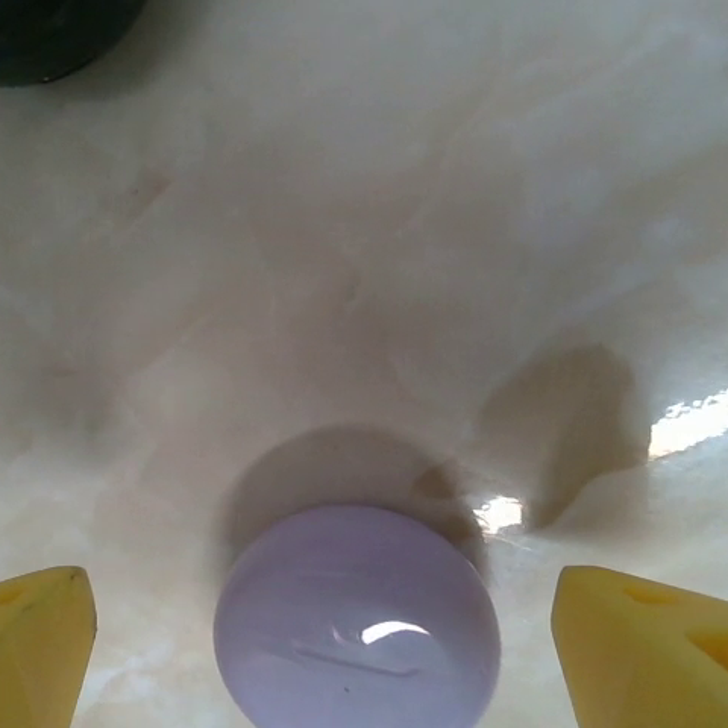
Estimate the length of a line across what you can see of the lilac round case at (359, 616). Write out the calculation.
Actual size ≈ 4.5 cm
Opposite edges: (216, 616), (495, 616)
Apparent size = 495 − 216 = 279 px
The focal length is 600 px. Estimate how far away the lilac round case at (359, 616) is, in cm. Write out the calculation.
Distance from the camera = focal length × actual size / apparent size = 600 × 4.5 / 279 = 9.7 cm
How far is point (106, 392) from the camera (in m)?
0.109
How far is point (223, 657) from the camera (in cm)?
9.9
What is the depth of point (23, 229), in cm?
10.1
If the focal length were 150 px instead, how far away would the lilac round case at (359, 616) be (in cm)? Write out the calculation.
Distance from the camera = focal length × actual size / apparent size = 150 × 4.5 / 279 = 2.4 cm
